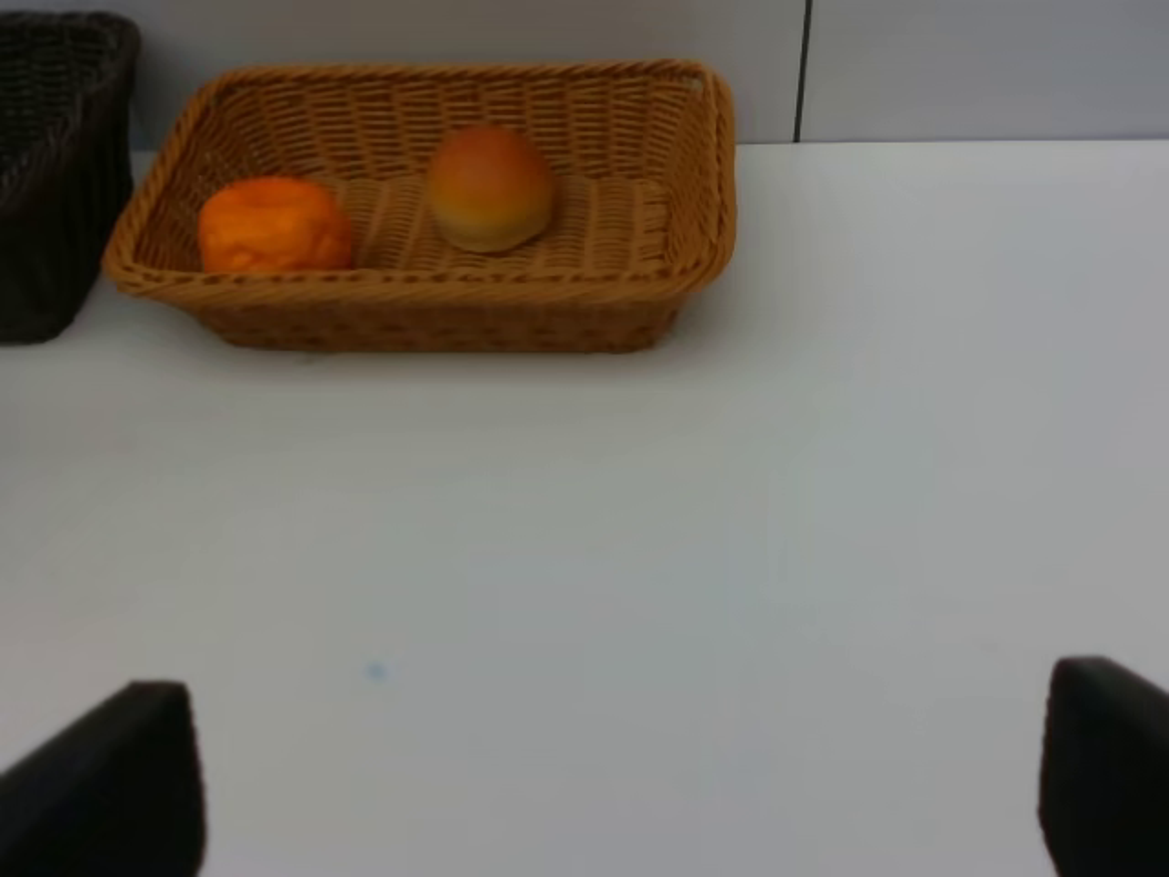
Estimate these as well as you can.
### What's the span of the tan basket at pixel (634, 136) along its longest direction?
Somewhere around 28.9 centimetres.

